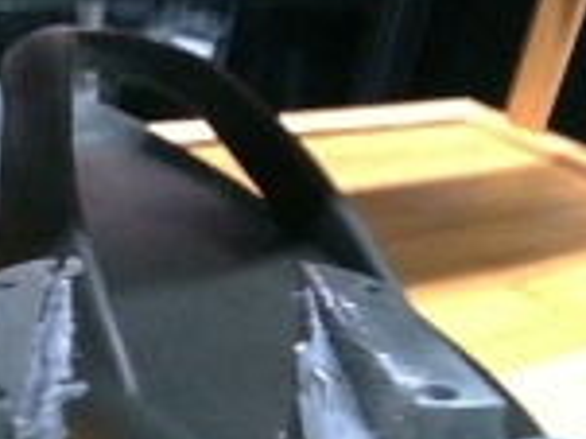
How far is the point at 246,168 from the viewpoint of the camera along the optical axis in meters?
0.27

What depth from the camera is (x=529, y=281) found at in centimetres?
32.9

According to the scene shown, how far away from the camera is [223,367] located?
18.9 cm

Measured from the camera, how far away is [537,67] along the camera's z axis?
0.48 metres

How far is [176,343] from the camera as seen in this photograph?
0.19 m

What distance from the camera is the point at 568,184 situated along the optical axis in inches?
17.19

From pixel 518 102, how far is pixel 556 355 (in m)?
0.23

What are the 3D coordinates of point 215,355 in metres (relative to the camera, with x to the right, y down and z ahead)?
(-0.018, 0.031, 0.193)

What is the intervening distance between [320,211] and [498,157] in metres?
0.22

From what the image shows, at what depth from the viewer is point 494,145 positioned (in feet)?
1.55

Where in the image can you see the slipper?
[161, 215]

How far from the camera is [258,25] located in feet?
5.17

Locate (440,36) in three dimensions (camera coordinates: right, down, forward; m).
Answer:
(0.231, -0.299, 1.513)
